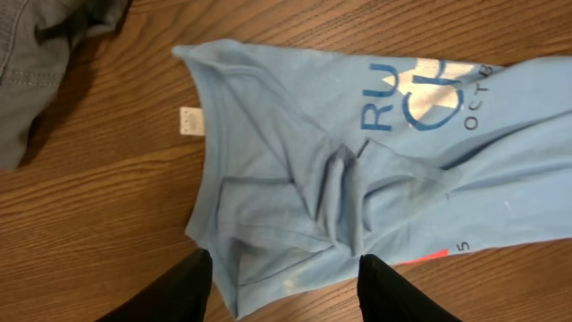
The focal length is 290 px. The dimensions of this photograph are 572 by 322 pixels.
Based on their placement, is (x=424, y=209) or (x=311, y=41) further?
(x=424, y=209)

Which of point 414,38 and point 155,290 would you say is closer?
point 155,290

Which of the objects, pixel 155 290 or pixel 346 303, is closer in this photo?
pixel 155 290

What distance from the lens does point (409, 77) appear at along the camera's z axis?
0.286 m

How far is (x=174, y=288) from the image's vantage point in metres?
0.066

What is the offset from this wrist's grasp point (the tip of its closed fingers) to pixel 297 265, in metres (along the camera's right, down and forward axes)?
(0.012, 0.078, 0.219)

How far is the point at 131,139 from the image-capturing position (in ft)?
0.928

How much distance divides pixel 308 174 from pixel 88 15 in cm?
23.7

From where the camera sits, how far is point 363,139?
29.6 centimetres

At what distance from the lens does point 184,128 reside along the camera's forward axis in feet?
0.932

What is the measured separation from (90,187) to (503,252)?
1.489 ft

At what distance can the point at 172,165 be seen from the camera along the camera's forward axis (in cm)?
29.0

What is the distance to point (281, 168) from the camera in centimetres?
29.6

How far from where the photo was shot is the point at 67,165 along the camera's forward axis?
0.284 meters

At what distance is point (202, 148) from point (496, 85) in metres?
0.305

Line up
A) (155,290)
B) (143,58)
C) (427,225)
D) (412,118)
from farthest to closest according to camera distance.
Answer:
(427,225)
(412,118)
(143,58)
(155,290)

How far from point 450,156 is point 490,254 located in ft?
0.424

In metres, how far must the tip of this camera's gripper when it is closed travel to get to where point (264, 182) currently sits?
0.204

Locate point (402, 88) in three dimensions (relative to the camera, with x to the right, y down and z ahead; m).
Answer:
(0.115, -0.072, 0.288)

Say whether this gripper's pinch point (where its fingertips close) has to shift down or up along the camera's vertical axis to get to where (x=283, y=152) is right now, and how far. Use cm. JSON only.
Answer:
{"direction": "up", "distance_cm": 4.3}

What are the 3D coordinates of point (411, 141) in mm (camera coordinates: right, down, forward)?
(128, -21, 298)

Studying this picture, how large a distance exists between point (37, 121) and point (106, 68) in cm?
8.5

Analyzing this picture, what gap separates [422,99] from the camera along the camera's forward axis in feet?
0.953

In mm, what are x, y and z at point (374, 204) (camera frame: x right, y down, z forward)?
(93, 45, 308)

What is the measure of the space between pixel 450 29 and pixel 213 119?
248 millimetres

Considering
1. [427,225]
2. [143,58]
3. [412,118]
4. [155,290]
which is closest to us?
[155,290]

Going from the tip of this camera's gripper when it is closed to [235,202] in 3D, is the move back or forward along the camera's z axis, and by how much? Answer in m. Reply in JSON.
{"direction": "forward", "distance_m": 0.204}
